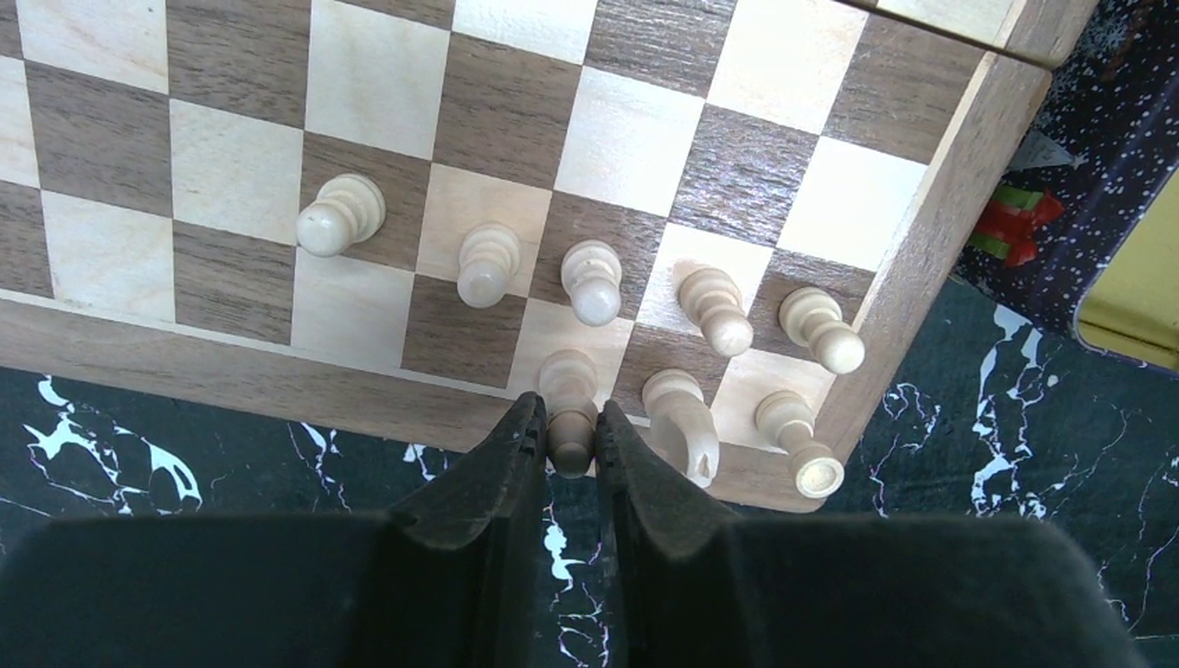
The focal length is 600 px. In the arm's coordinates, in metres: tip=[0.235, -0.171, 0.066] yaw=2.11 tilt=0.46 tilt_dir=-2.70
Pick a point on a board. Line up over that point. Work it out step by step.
Board: at (624, 124)
Going straight down, the gripper lands at: (568, 400)
Offset right in the picture ~ 0.014 m
Offset up in the picture ~ 0.066 m
Picture right, in the arm's axes = (cos(yaw), sin(yaw)) = (cos(2.11), sin(2.11)) = (-0.513, 0.858)
Picture up, in the arm's axes = (-sin(yaw), cos(yaw)) = (-0.858, -0.513)
Move = offset right * picture right + offset up * picture up = 0.014 * (-0.513, 0.858) + 0.066 * (-0.858, -0.513) = (-0.064, -0.022) m
New position = tip + move = (0.235, -0.171) + (-0.064, -0.022) = (0.171, -0.193) m
Length of the move = sqrt((-0.064)**2 + (-0.022)**2) = 0.068 m
Already lined up (within 0.02 m)? 0.068 >= 0.02, so no
